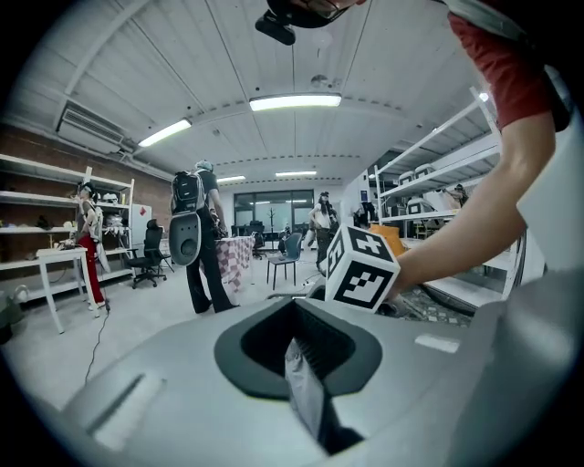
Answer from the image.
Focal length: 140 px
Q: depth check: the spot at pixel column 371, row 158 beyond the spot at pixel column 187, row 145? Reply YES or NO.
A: YES.
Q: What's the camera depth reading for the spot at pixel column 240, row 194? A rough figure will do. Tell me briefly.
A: Looks like 5.0 m.
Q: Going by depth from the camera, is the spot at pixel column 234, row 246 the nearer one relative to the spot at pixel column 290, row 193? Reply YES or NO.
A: YES.
